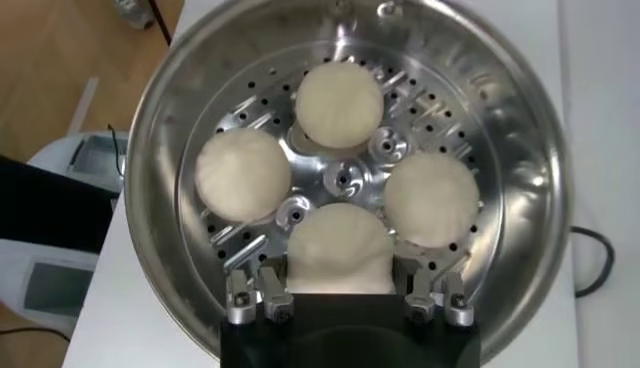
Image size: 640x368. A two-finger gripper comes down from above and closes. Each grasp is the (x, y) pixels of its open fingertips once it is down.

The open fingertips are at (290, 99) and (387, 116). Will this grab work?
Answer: Yes

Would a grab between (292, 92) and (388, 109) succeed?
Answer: Yes

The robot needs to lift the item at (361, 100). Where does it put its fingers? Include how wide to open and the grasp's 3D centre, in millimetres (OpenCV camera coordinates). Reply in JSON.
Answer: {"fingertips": [[288, 104], [389, 116]], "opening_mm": 90, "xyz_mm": [13, -69, 294]}

